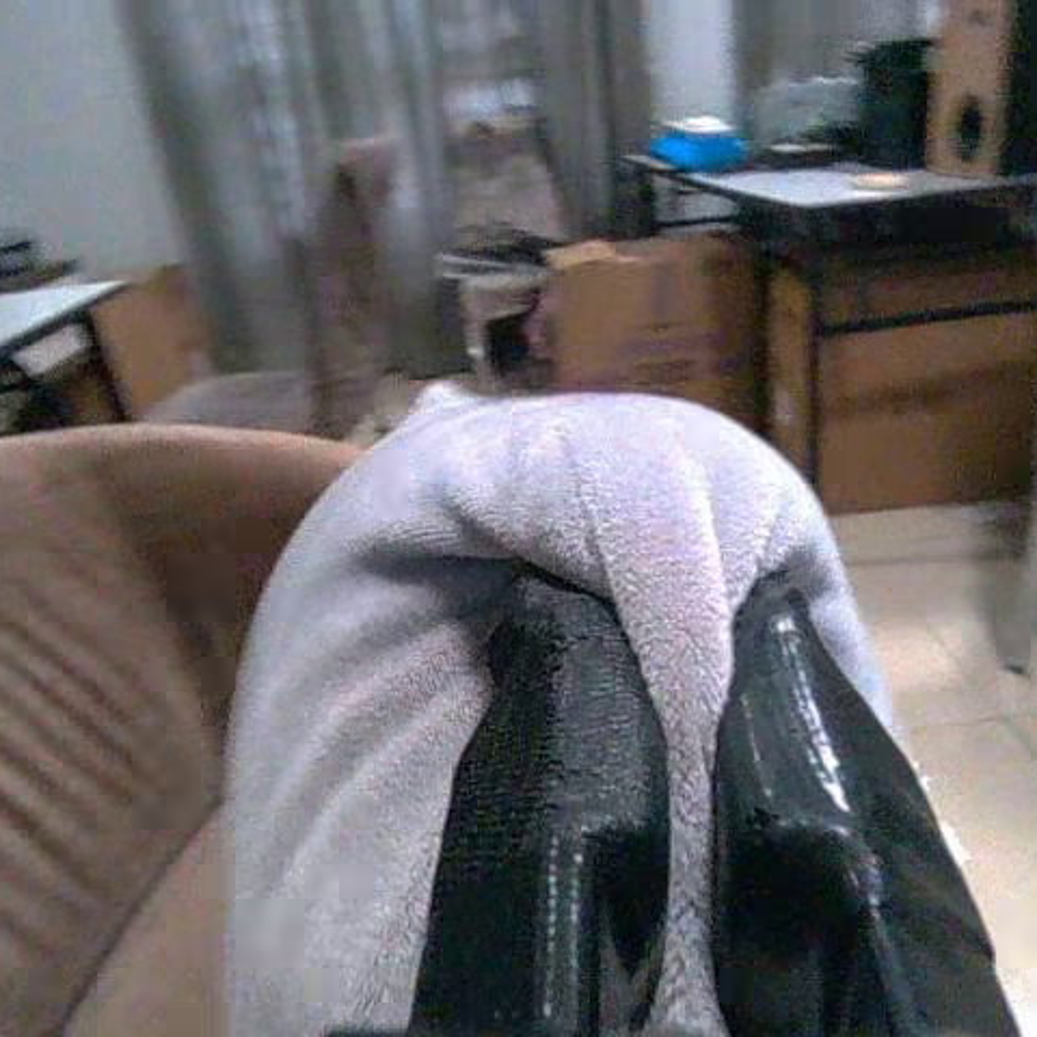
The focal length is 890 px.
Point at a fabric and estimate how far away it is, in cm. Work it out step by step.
Location: (78, 571)
Endpoints: (123, 428), (123, 925)
Span in the image = 925 − 428 = 497 px
Actual span ≈ 41.8 cm
Distance = focal length × actual span / span in the image = 890 × 41.8 / 497 = 74.9 cm
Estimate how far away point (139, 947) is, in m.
0.67
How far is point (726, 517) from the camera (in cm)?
8.4
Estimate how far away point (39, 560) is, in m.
0.70
